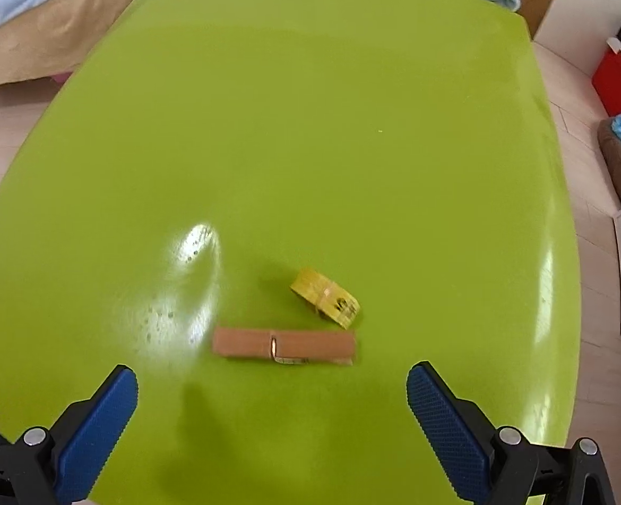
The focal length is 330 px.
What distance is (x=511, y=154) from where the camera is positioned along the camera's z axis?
0.635 ft

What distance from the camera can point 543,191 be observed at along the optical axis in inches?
7.36

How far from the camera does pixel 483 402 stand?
0.449ft

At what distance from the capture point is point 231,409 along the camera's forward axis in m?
0.129

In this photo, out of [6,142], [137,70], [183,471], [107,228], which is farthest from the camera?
[6,142]

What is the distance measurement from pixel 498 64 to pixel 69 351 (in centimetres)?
39.9

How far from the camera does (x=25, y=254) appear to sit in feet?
0.486

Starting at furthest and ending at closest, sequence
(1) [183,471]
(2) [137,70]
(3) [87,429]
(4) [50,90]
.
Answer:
(4) [50,90] → (2) [137,70] → (1) [183,471] → (3) [87,429]

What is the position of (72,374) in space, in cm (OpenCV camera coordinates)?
(-12.1, 6.2, 12.7)

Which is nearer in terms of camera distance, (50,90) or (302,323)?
(302,323)

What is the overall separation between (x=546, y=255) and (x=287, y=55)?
0.736ft

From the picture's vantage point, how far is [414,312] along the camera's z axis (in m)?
0.150

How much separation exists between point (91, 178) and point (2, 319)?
110 mm

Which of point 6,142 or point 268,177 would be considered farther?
point 6,142

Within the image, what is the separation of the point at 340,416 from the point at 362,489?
0.039 m

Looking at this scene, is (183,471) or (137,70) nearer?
(183,471)

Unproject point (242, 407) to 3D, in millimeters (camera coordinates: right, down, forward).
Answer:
(-29, 68, 130)

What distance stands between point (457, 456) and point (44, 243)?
0.228m

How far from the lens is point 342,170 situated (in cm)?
17.5

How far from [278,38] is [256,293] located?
7.94 inches

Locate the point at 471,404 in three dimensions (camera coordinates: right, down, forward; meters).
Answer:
(0.050, 0.044, 0.083)

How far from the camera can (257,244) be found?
0.157 m

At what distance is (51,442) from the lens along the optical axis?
0.052 m
